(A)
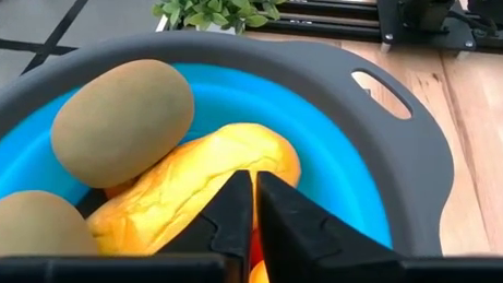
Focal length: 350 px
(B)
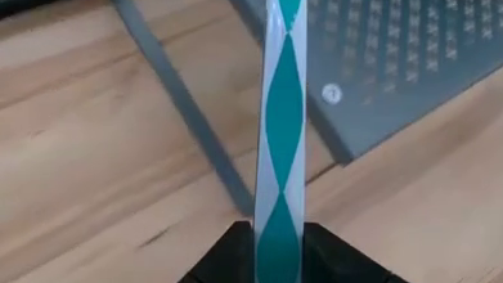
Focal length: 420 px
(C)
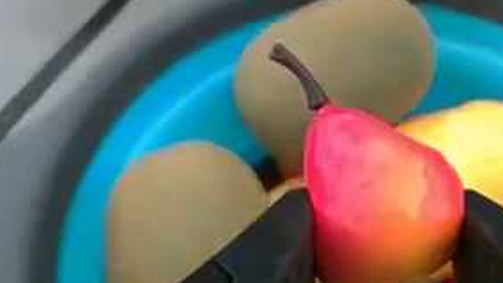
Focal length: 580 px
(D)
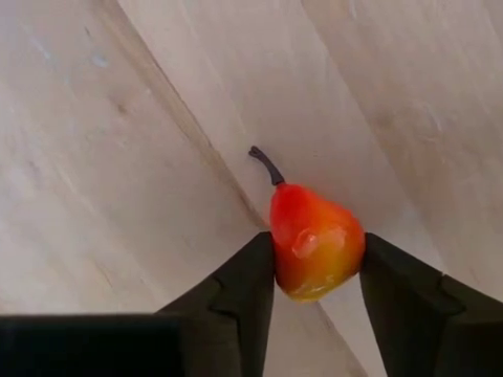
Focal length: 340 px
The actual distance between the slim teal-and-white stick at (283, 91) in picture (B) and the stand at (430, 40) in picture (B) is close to fifteen centimetres.
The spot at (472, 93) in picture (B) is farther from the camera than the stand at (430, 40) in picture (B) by twenty-two centimetres.
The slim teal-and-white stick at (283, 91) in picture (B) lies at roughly ten centimetres from the camera.
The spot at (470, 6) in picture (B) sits twenty-four centimetres from the camera.
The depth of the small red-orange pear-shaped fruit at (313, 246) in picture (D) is nine centimetres.
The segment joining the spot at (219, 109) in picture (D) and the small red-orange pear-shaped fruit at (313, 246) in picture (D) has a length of five centimetres.
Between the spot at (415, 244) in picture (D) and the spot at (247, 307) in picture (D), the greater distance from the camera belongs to the spot at (415, 244) in picture (D).
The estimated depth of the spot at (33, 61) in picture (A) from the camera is one hundred sixty-nine centimetres.
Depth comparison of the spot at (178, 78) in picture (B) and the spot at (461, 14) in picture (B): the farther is the spot at (178, 78) in picture (B).
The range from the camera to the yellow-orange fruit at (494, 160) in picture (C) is eighteen centimetres.
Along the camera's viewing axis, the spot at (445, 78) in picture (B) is twenty-one centimetres out.
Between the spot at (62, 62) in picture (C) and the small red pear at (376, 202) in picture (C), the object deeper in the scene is the spot at (62, 62) in picture (C).
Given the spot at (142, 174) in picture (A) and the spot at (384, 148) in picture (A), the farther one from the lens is the spot at (142, 174) in picture (A).
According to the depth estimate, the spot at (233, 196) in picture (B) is thirty-two centimetres from the camera.
